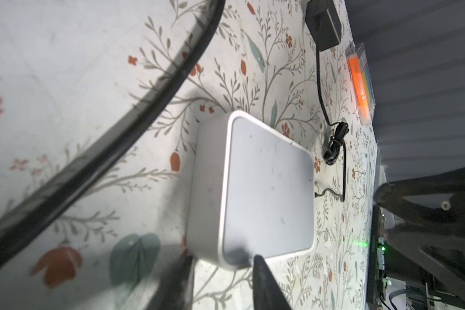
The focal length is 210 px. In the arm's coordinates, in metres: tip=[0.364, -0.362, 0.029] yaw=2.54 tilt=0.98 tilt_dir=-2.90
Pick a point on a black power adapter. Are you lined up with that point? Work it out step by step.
Black power adapter: at (321, 17)
Spot straight below the gripper: (221, 269)
Error right in the picture: about 0.152 m
Error up in the picture: about 0.217 m
Picture right, in the arm's axes = (cos(yaw), sin(yaw)) = (cos(2.54), sin(2.54)) = (-0.824, 0.566)
Picture up, in the arm's axes = (-sin(yaw), cos(yaw)) = (-0.566, -0.824)
Move = error right * picture right + error up * picture up = 0.152 * (-0.824, 0.566) + 0.217 * (-0.566, -0.824) = (-0.248, -0.093) m
Target = tip + move = (0.364, -0.362) + (-0.248, -0.093) = (0.116, -0.455) m
Distance to move = sqrt((-0.248)^2 + (-0.093)^2) = 0.265 m
Lined up (within 0.02 m)? 0.265 >= 0.02, so no
